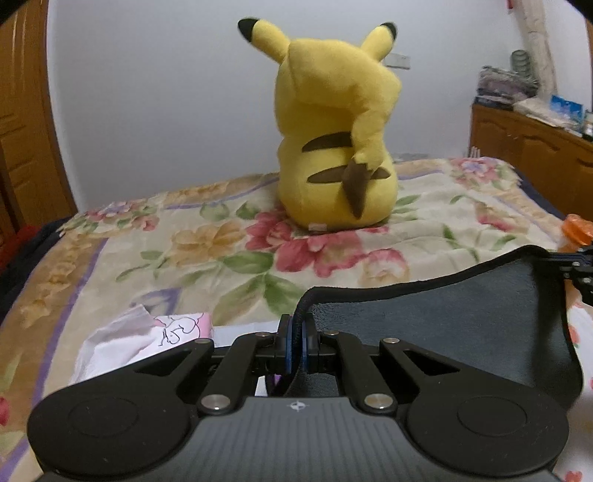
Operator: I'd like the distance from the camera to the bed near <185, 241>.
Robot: 500 mm, roughly.
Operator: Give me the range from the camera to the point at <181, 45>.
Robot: It's about 960 mm away.
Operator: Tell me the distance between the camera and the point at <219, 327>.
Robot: Somewhere near 296 mm.
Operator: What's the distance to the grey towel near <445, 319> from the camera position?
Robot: The grey towel near <445, 319> sits about 196 mm away.
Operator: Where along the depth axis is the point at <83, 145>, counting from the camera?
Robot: Somewhere near 1104 mm.
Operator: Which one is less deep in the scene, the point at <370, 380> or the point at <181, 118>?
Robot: Closer: the point at <370, 380>
